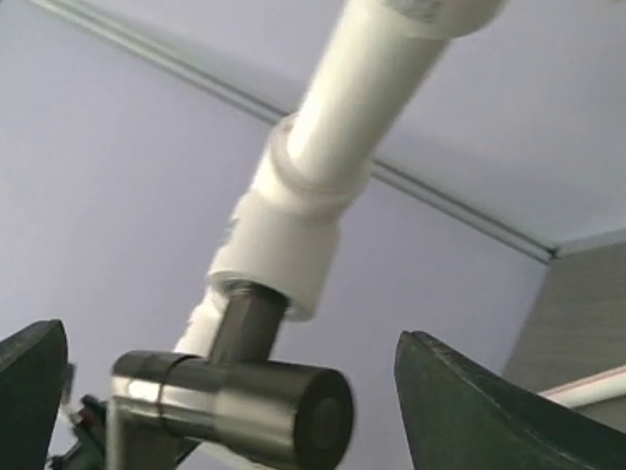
The distance from the camera to point [580, 258] is 35.4 in.
Ranking point [55, 364] and point [482, 334] by depth, the farther comes out as point [482, 334].
The scene depth at point [151, 439] is 8.4 in.
Between point [151, 439] and point [482, 334], the distance is 34.1 in.
Looking at point [477, 392] and point [434, 313], what sits nearer the lens is point [477, 392].
The 3D distance between point [477, 392] and point [580, 258] comes to 33.8 in.
The scene depth at point [25, 5] is 38.4 in.
A straight line from point [25, 5] to point [55, 364] would be 39.5 in long.
